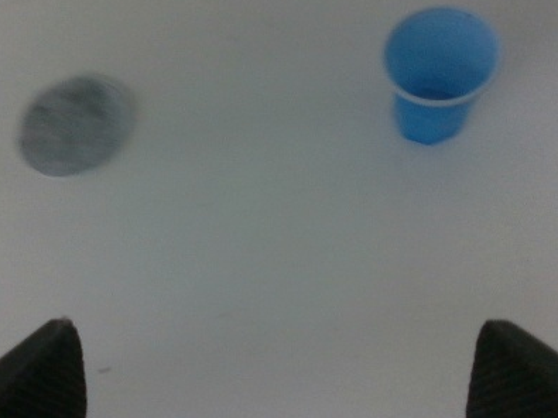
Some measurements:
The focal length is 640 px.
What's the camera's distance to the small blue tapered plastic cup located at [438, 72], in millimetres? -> ~447 mm
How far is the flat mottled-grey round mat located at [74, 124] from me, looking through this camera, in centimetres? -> ~51.2 cm
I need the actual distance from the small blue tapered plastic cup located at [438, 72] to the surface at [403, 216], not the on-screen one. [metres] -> ~0.102 m
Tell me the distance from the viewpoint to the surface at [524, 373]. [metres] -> ~0.100 m
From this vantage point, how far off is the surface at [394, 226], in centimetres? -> ~44.5 cm
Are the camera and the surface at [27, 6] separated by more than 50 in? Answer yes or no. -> no
